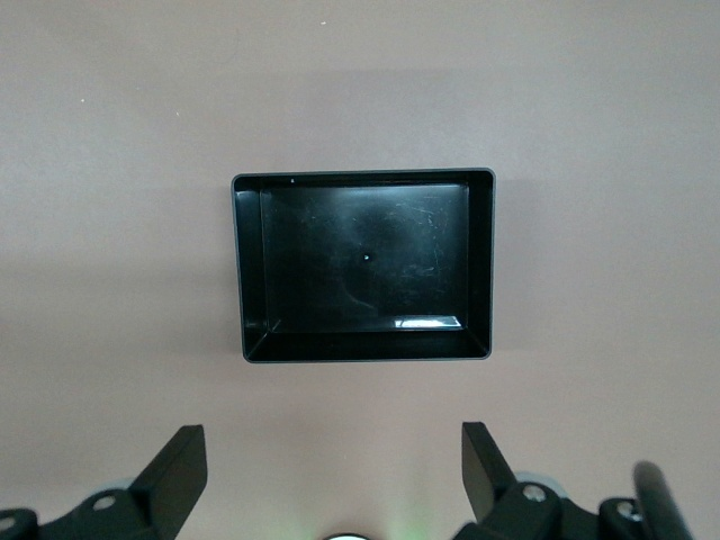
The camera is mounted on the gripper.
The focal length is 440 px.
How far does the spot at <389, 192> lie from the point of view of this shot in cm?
62.7
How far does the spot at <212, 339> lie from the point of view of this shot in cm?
67.0
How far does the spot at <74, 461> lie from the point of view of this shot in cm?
70.9
